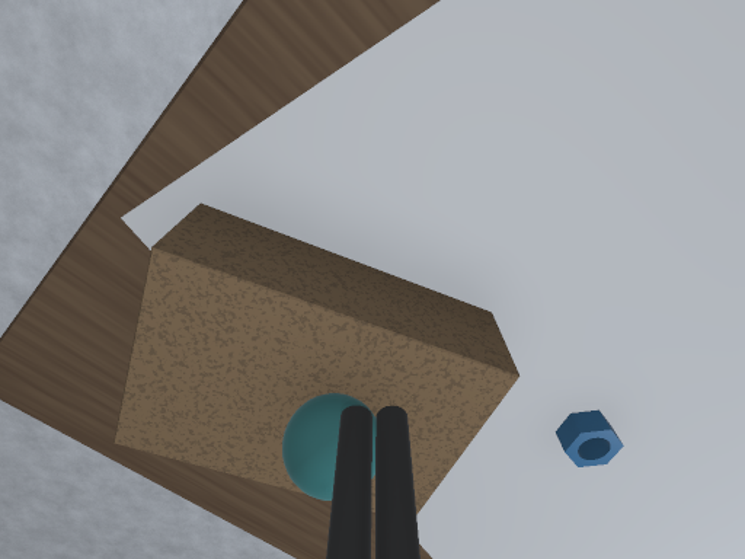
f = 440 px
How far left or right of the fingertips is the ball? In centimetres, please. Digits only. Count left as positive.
+2.2
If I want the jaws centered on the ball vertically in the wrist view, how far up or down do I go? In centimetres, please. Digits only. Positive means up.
-5.8
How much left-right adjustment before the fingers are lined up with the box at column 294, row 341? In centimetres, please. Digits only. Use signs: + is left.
+3.5
